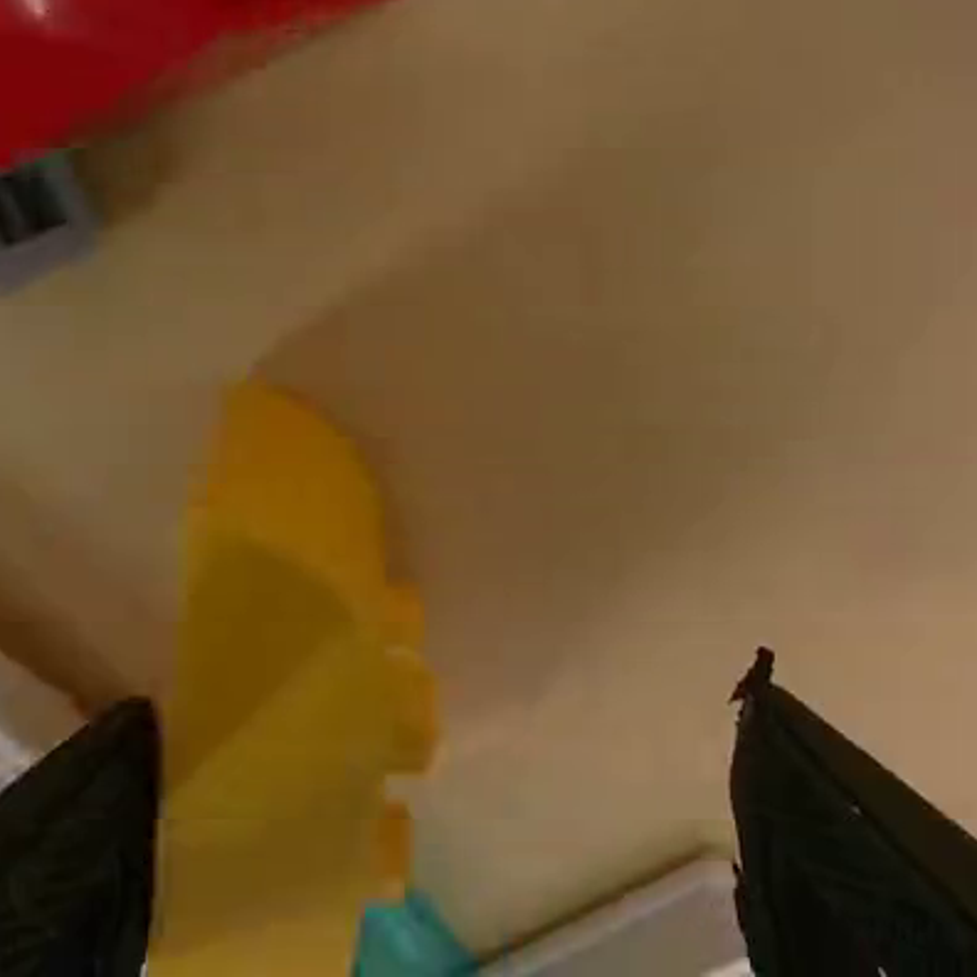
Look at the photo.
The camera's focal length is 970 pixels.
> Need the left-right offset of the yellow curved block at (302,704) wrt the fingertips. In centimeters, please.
left 1.3 cm
